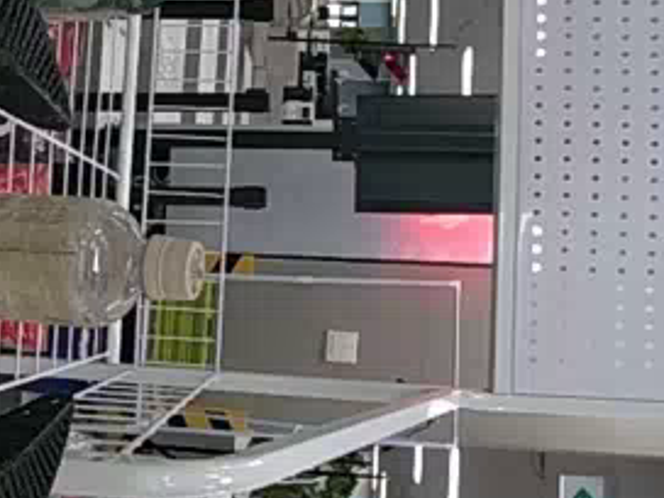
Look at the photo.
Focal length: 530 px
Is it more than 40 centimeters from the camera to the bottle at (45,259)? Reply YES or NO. NO
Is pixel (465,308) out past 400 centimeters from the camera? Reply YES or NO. NO
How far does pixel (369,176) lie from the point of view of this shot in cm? 146.5 centimeters
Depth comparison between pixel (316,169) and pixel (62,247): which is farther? pixel (316,169)
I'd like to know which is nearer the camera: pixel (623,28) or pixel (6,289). pixel (6,289)
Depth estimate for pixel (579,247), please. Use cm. 48.0 centimeters
